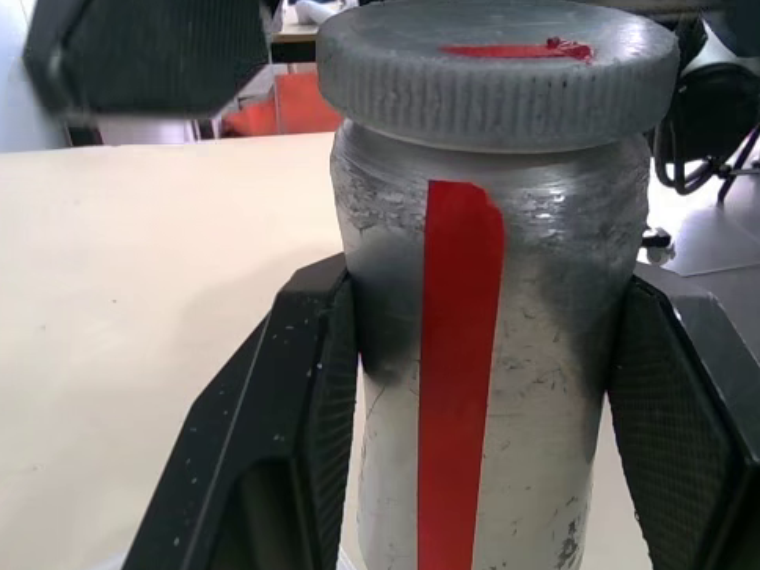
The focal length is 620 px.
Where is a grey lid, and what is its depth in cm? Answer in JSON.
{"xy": [388, 76], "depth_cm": 6.7}
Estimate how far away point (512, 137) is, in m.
0.065
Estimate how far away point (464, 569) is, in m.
0.093
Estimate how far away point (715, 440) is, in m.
0.060
